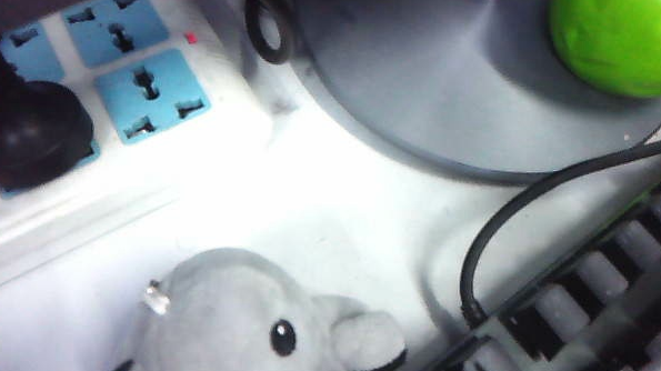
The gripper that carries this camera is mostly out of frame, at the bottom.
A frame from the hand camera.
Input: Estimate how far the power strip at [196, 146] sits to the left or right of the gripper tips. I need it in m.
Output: 0.049 m left.
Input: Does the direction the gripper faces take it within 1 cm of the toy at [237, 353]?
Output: No.
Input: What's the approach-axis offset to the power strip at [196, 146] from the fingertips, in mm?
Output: 103 mm.
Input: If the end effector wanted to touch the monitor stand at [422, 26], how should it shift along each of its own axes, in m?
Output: 0.043 m right, 0.021 m up, 0.179 m forward.
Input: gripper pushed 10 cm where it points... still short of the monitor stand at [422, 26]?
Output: Yes.
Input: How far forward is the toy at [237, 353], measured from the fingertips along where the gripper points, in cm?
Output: 1.9 cm.
